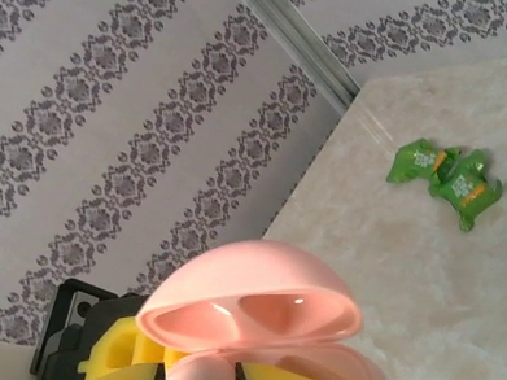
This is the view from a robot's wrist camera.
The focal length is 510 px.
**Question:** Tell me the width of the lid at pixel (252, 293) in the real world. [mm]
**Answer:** About 22 mm.

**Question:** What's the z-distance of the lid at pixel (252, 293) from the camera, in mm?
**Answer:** About 96 mm.

